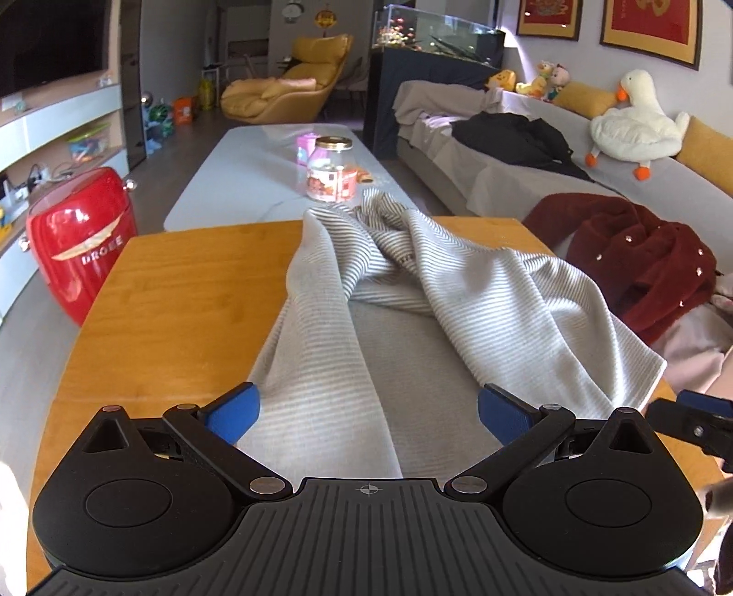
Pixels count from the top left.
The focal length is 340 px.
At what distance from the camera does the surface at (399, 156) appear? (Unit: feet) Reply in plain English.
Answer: In camera coordinates, the surface at (399, 156) has a depth of 7.7 feet.
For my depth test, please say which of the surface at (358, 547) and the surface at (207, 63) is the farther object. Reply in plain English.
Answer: Of the two, the surface at (358, 547) and the surface at (207, 63), the farther is the surface at (207, 63).
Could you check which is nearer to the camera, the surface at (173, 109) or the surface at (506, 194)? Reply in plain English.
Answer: Between the surface at (173, 109) and the surface at (506, 194), the one closer to the camera is the surface at (506, 194).
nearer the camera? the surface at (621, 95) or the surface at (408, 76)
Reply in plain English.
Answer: Out of the surface at (621, 95) and the surface at (408, 76), closest to the camera is the surface at (621, 95).
